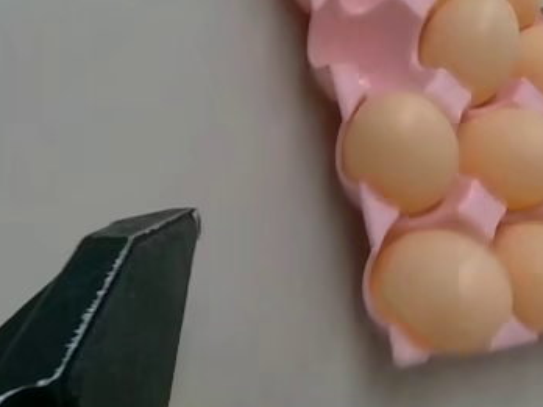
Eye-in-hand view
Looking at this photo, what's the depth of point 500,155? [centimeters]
21.4 cm, roughly.
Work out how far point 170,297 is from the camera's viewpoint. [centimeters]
9.0 cm or so.
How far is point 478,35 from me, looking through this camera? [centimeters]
The camera is 23.1 cm from point 478,35.
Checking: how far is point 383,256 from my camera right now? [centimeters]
I'd say 19.3 cm.
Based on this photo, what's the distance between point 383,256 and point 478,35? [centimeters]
10.1 cm or so.
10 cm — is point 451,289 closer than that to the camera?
No.
